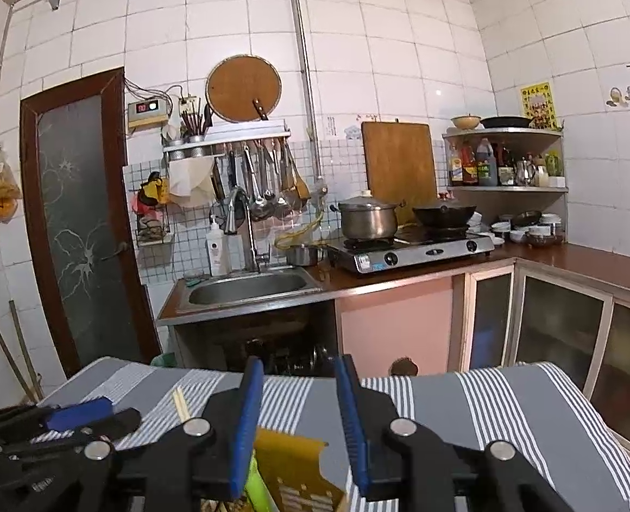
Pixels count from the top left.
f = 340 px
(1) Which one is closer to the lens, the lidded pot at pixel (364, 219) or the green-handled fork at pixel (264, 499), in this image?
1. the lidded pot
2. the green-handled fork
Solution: 2
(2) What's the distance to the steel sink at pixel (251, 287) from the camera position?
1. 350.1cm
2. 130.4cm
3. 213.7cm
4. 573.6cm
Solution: 2
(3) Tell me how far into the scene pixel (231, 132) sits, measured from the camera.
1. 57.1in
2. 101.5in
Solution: 1
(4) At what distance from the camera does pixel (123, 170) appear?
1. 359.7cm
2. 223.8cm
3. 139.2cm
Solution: 3
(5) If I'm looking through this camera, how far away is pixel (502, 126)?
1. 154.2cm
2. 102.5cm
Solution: 1
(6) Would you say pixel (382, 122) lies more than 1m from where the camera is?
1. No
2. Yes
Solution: 2
